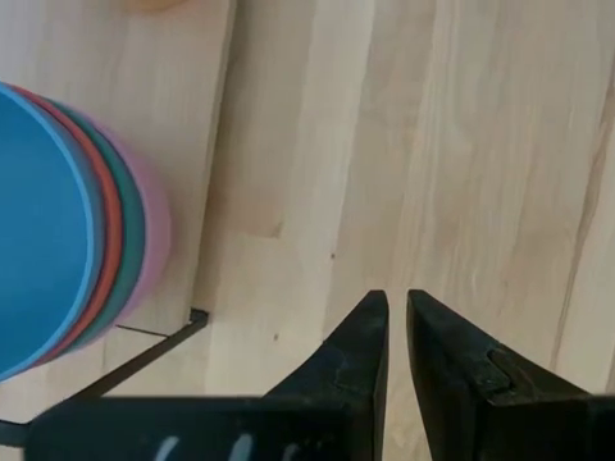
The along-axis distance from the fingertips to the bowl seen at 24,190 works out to 13 cm.
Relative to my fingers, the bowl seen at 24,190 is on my left.
